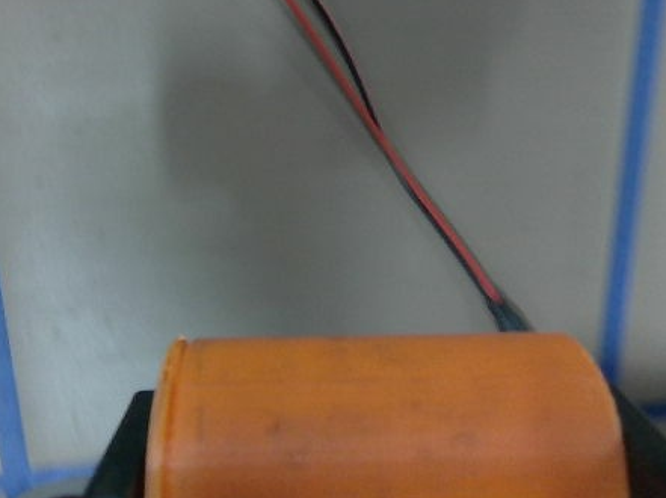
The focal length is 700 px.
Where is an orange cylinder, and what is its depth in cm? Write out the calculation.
Pixel: (490, 421)
Endpoints: (151, 423), (618, 423)
Apparent span = 618 - 151 = 467 px
Physical span: about 7.4 cm
Distance from the camera = focal length * physical span / apparent span = 700 * 7.4 / 467 = 11.1 cm
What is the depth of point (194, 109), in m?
0.241
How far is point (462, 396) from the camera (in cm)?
11.3
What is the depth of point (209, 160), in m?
0.246
